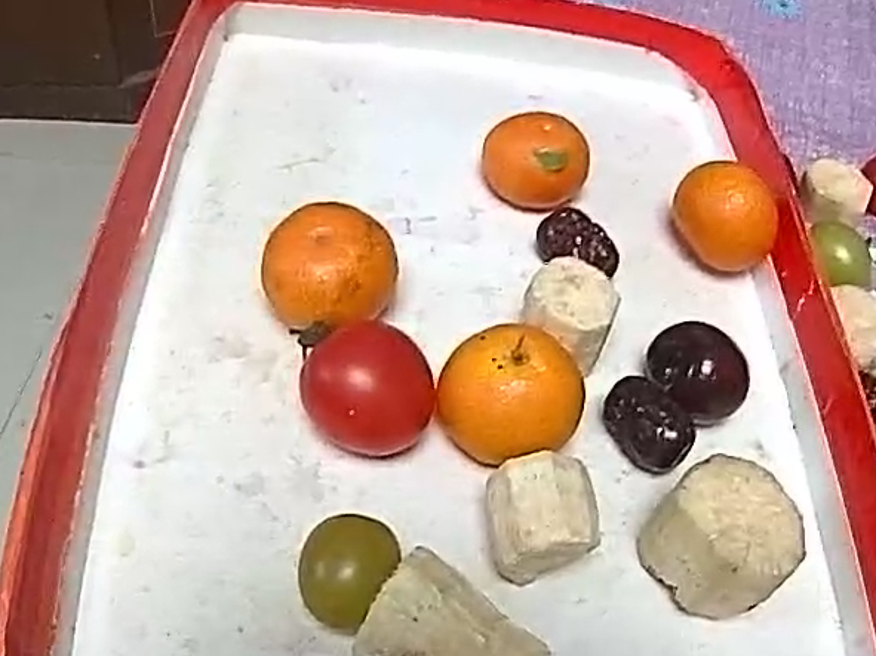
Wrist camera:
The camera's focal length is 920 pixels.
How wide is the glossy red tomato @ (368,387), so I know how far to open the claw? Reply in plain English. I'd estimate 3 cm.
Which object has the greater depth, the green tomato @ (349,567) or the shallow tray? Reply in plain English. It's the shallow tray.
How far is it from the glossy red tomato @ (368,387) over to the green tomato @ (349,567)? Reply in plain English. Close to 5 cm.
